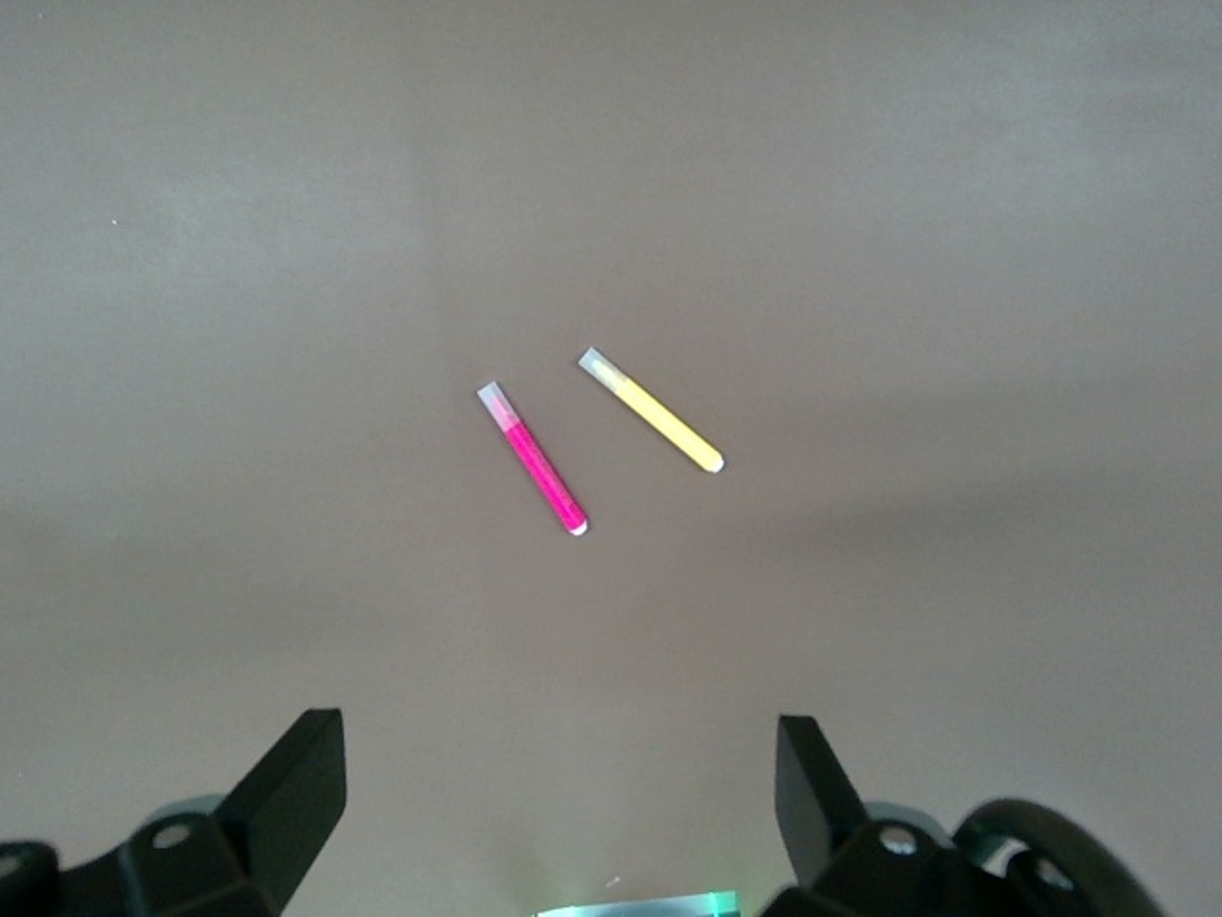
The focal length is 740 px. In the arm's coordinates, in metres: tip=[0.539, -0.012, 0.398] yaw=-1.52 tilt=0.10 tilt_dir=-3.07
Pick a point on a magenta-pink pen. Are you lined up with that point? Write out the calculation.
Magenta-pink pen: pixel (493, 400)
Spot straight below the gripper: (594, 428)
Error right in the picture ~ -0.074 m
Error up in the picture ~ 0.023 m
Picture right, in the arm's axes = (cos(yaw), sin(yaw)) = (cos(-1.52), sin(-1.52)) = (0.051, -0.999)
Picture up, in the arm's axes = (-sin(yaw), cos(yaw)) = (0.999, 0.051)
Move = error right * picture right + error up * picture up = -0.074 * (0.051, -0.999) + 0.023 * (0.999, 0.051) = (0.019, 0.075) m
Goal = tip + move = (0.539, -0.012) + (0.019, 0.075) = (0.558, 0.063) m
Distance to move = sqrt(0.019**2 + 0.075**2) = 0.077 m
Lined up (within 0.02 m)? 0.077 >= 0.02, so no
